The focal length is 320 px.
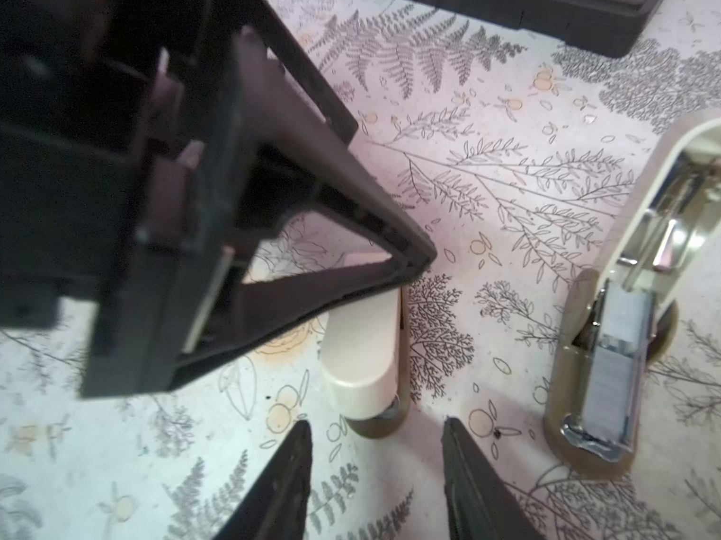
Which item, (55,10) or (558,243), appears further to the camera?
(558,243)

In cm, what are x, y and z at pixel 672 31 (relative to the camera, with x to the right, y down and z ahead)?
(20.0, -14.3, 18.7)

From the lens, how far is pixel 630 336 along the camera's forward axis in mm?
105

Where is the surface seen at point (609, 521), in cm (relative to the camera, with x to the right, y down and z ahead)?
(8.3, 7.8, 10.4)

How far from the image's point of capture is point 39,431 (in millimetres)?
155

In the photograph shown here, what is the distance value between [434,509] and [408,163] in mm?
153

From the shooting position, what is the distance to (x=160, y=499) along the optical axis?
0.439ft

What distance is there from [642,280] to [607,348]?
0.03 m

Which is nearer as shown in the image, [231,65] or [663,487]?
[231,65]

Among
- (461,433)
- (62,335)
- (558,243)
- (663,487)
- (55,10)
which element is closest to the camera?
(55,10)

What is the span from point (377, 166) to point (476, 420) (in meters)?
0.13

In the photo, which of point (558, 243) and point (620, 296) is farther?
point (558, 243)

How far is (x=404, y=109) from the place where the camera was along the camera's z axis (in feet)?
0.66

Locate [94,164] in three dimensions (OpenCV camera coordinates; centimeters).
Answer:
(-3.9, -1.4, 4.8)

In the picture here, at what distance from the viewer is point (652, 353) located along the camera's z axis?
104mm

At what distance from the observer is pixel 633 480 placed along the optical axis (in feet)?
0.35

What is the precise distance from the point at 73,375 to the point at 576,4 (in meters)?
0.33

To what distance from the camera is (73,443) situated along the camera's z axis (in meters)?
0.15

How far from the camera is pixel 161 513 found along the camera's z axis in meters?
0.13

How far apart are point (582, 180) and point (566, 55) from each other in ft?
0.32

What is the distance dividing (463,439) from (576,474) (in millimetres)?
63

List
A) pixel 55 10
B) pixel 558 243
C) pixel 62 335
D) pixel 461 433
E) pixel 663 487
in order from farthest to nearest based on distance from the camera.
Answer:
pixel 62 335, pixel 558 243, pixel 663 487, pixel 461 433, pixel 55 10

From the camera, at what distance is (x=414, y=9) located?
24.3cm
